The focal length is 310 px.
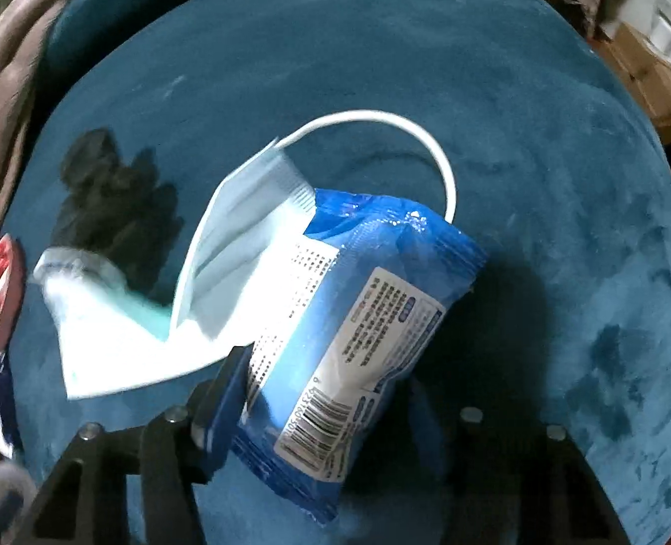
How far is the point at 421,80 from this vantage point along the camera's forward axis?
157mm

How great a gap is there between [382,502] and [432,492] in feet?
0.074

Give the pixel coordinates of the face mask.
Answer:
(234, 244)

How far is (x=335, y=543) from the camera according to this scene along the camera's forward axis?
0.103m

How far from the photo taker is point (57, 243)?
0.398ft

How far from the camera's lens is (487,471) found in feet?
0.174

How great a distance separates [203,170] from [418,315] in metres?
0.155

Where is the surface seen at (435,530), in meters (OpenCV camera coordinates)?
(0.048, 0.116, 0.097)

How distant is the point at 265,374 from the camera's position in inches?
3.73

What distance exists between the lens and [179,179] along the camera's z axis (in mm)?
174

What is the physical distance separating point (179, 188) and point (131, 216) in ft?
0.151

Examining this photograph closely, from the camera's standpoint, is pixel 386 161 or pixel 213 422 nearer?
pixel 213 422

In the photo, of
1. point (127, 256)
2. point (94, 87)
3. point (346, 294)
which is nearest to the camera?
point (346, 294)

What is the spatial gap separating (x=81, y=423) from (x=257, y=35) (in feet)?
1.148

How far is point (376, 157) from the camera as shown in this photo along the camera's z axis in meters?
0.149

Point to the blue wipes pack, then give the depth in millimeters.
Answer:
[349,343], 88 millimeters

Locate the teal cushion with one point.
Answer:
(548, 264)

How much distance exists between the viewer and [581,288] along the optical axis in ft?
0.360

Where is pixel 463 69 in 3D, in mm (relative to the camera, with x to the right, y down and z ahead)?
(84, -131, 153)

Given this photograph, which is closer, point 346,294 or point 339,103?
point 346,294
